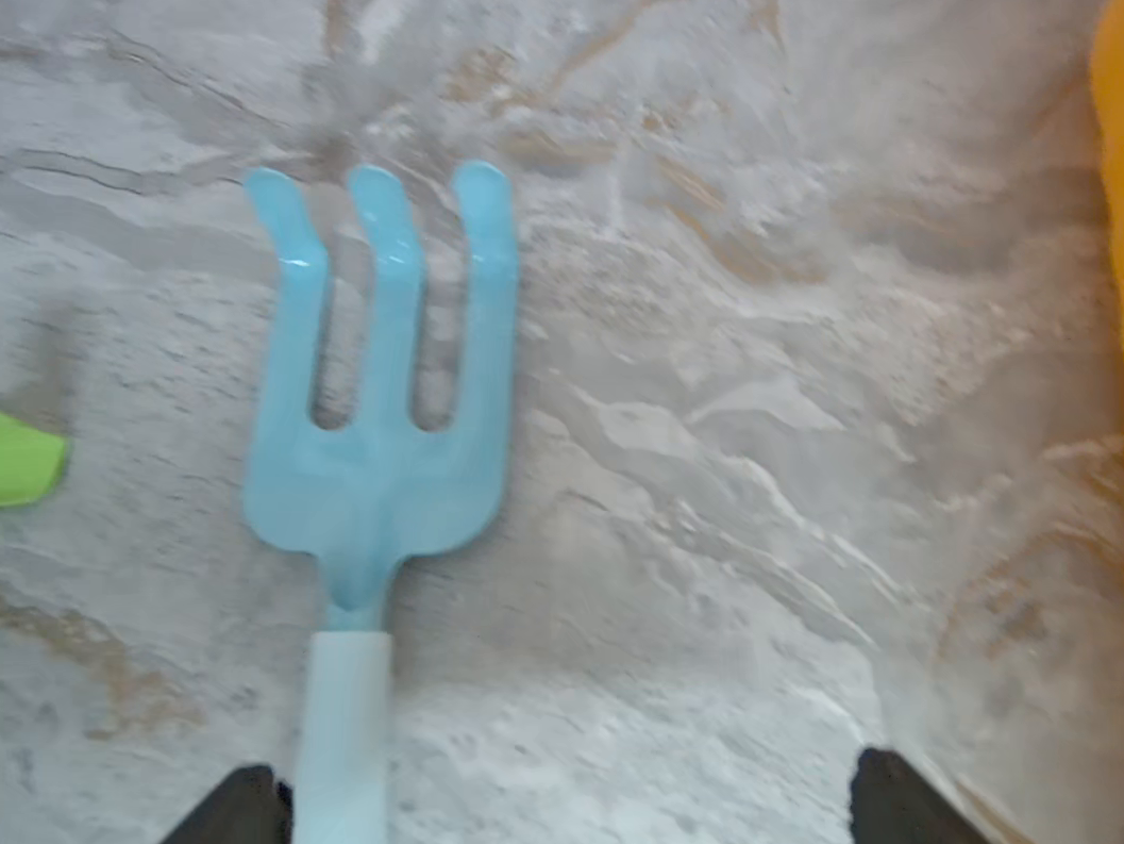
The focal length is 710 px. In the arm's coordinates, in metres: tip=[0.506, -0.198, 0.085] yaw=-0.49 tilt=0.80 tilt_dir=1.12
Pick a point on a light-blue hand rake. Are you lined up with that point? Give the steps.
Light-blue hand rake: at (379, 391)
Going straight down, the gripper lands at: (577, 727)
Error right in the picture ~ -0.049 m
Error up in the picture ~ 0.073 m
Picture right, in the arm's axes = (cos(yaw), sin(yaw)) = (cos(-0.49), sin(-0.49)) = (0.882, -0.471)
Picture up, in the arm's axes = (-sin(yaw), cos(yaw)) = (0.471, 0.882)
Move = error right * picture right + error up * picture up = -0.049 * (0.882, -0.471) + 0.073 * (0.471, 0.882) = (-0.009, 0.087) m
Target = tip + move = (0.506, -0.198) + (-0.009, 0.087) = (0.497, -0.111) m
Length of the move = sqrt((-0.009)**2 + 0.087**2) = 0.087 m
Lined up (within 0.02 m)? 0.087 >= 0.02, so no
